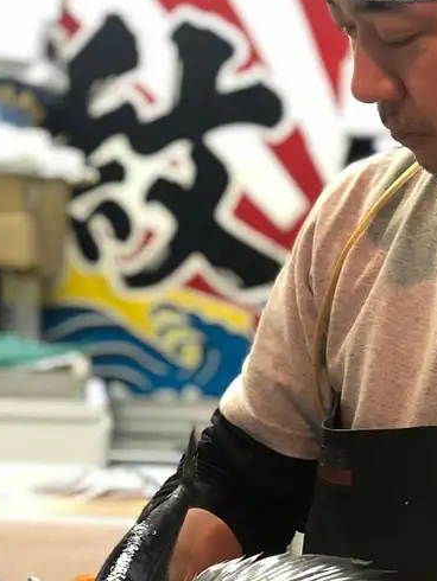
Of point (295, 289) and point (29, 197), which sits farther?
point (29, 197)

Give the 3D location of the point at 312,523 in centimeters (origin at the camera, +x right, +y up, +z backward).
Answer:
(10, -24, -113)

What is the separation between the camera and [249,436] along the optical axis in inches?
46.7

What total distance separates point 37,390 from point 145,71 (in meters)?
1.19

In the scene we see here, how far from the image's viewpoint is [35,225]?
3338 mm

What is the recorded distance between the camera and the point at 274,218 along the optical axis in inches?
143

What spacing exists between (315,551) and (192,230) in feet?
8.48

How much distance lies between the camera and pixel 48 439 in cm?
299

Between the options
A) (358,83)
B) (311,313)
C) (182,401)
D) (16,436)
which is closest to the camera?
(358,83)

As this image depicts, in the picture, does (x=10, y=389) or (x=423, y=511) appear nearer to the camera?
(x=423, y=511)

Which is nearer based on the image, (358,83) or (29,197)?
(358,83)

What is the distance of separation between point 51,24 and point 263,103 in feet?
2.34

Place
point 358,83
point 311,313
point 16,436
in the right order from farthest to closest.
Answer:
point 16,436 → point 311,313 → point 358,83

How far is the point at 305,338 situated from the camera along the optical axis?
3.78 ft

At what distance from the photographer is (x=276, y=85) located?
362 centimetres

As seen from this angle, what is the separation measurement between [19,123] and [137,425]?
99 centimetres

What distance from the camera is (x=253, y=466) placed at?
118 cm

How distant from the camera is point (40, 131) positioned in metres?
3.50

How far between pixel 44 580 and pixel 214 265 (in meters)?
1.77

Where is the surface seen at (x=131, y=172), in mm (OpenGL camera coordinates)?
(-281, 384, -3650)

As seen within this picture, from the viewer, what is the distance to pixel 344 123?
3.56 meters

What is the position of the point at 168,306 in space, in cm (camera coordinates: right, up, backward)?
(-16, -5, -367)

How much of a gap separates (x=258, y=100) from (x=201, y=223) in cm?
44
